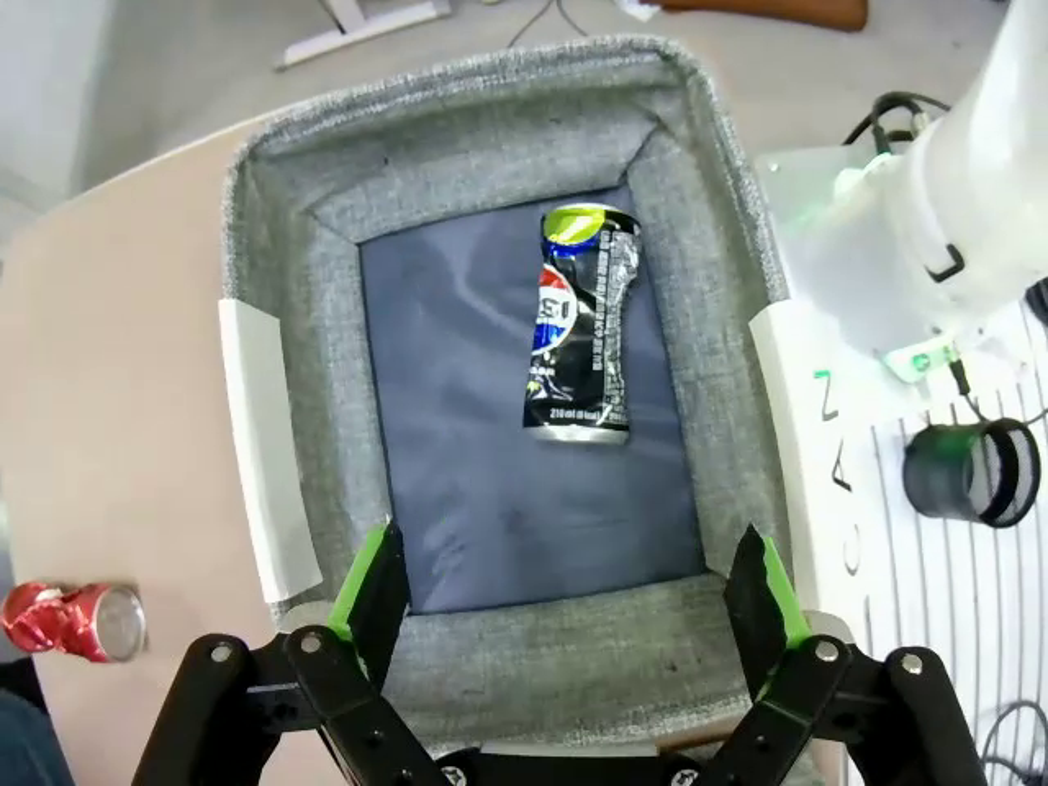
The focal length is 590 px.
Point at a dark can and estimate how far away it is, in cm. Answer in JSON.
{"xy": [578, 321], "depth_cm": 27.2}
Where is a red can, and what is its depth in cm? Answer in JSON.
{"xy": [72, 621], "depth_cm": 28.8}
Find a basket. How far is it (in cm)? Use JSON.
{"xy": [492, 100], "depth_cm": 25.1}
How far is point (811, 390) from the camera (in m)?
0.208
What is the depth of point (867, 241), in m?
0.350
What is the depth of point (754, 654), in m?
0.112
